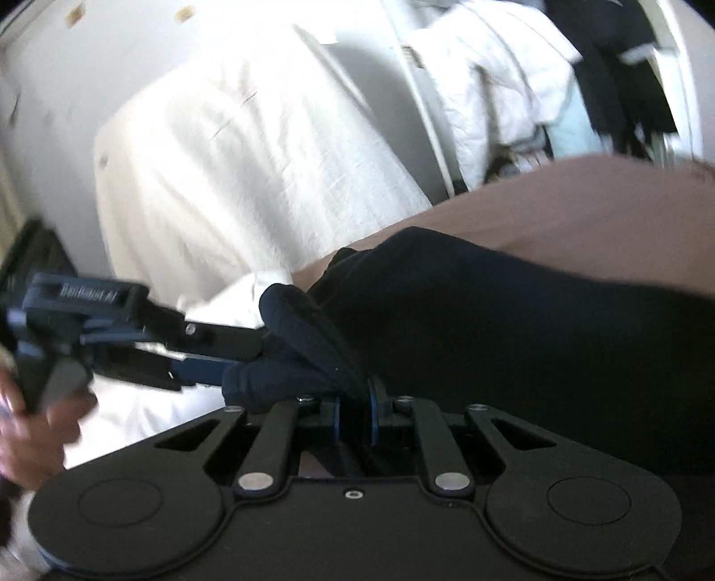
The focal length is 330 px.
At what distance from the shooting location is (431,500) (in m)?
0.053

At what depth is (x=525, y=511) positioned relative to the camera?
0.046 m

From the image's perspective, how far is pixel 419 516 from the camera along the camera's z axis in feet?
0.162

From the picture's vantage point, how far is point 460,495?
53mm

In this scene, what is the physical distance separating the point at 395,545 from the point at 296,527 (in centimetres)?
1.7

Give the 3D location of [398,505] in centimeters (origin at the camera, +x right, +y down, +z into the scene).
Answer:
(0.9, 3.5, 5.3)

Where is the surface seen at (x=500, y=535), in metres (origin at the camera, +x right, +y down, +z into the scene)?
(0.025, 0.038, 0.043)

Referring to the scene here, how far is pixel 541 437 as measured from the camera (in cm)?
7.2

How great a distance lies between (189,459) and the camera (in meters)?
0.062

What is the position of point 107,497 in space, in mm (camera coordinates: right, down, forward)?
(-47, 36, 44)

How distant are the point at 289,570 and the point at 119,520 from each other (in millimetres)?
32

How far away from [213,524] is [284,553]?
1.3 centimetres

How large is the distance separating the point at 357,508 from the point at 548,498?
0.120ft

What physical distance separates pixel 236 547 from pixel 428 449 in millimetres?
47

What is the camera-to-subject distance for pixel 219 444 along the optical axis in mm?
72

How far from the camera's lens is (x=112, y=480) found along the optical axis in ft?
0.162

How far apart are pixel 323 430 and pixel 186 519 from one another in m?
0.053

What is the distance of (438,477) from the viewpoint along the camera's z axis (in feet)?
0.191
